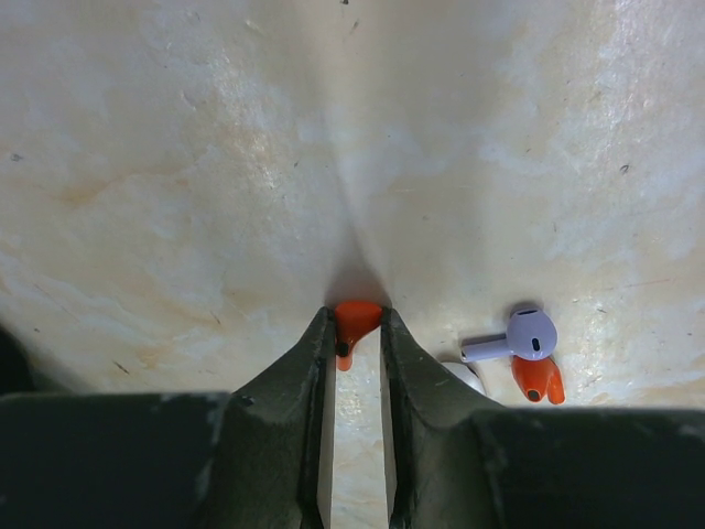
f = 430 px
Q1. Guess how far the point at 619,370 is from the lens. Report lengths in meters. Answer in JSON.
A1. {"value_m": 0.16}

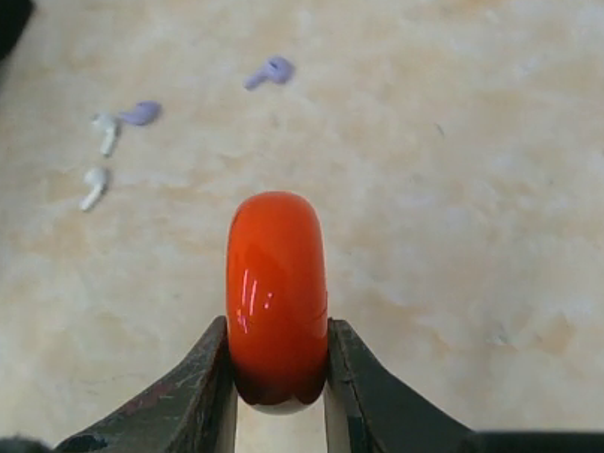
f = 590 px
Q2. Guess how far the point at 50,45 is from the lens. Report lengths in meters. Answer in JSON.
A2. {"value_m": 0.51}

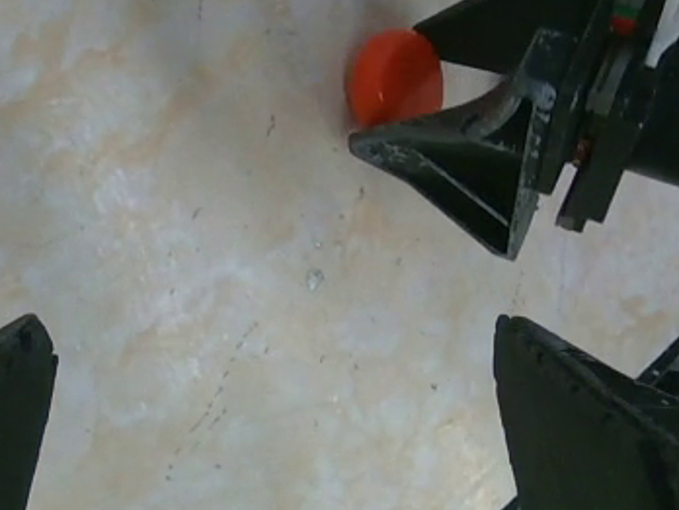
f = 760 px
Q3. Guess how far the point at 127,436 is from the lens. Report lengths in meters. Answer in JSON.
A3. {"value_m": 0.27}

